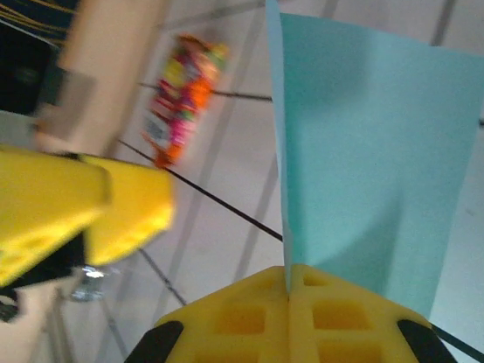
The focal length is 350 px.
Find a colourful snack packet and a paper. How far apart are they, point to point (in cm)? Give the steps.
Colourful snack packet: pixel (195, 65), depth ≈ 37.0 cm
Paper: pixel (379, 191), depth ≈ 14.8 cm
Offset across the image ≈ 17.5 cm
Depth offset = 37.0 - 14.8 = 22.2 cm
Total distance = sqrt(offset across the image^2 + depth offset^2) = sqrt(17.5^2 + 22.2^2) = 28.3 cm
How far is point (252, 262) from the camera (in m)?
0.262
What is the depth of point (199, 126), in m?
0.380
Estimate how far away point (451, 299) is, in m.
0.157
